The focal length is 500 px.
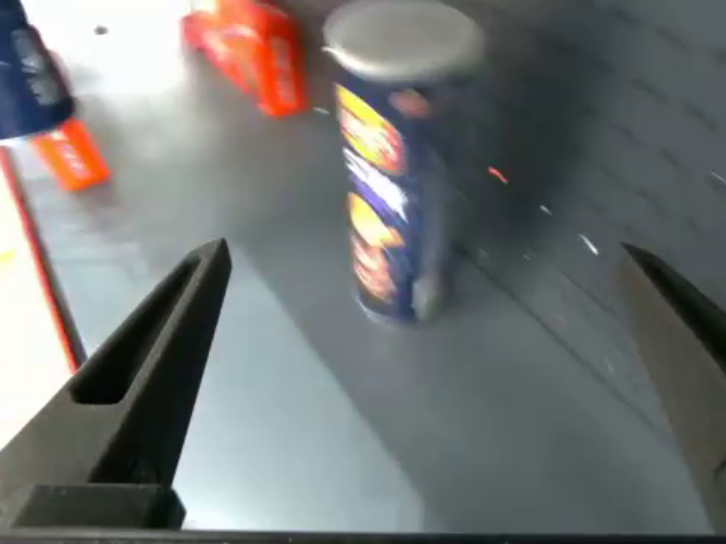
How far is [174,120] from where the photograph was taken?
0.550 m

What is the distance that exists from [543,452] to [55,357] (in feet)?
1.152

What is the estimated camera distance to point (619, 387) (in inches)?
12.69

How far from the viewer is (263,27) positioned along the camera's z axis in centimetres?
46.8

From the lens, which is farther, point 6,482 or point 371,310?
point 371,310

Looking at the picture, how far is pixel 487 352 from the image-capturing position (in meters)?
0.360

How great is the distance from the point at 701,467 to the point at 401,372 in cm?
27.2

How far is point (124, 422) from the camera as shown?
0.075 meters

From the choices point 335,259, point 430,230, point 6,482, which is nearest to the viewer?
point 6,482

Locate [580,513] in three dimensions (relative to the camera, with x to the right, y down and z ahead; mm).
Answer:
(131, 145, 292)

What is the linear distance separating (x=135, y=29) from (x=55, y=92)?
1.610 ft

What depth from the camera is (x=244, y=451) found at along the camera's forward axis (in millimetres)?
320

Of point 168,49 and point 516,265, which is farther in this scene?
point 168,49

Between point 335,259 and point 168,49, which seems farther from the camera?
point 168,49

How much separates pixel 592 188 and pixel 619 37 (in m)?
0.080

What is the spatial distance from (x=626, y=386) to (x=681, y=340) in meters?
0.260

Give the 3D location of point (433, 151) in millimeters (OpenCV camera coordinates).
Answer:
(37, -63, 259)

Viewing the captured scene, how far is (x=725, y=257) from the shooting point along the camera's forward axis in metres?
0.227

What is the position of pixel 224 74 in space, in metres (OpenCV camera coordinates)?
(-0.168, -0.242, 0.614)

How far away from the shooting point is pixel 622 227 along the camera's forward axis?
268 mm

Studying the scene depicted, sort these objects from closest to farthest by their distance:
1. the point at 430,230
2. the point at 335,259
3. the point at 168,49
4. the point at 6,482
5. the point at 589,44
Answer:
1. the point at 6,482
2. the point at 589,44
3. the point at 430,230
4. the point at 335,259
5. the point at 168,49

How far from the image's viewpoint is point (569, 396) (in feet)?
1.103

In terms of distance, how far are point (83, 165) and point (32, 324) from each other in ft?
0.498
